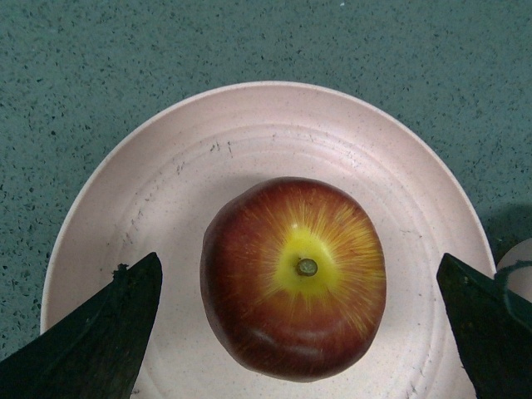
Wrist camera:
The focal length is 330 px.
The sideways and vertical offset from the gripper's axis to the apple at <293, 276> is 0.1 cm to the left and 1.1 cm down.
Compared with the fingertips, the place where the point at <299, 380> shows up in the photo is lower.
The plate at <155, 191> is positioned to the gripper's left.
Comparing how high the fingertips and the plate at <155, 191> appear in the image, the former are lower.
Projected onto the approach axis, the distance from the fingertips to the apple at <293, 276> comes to 0.7 cm.
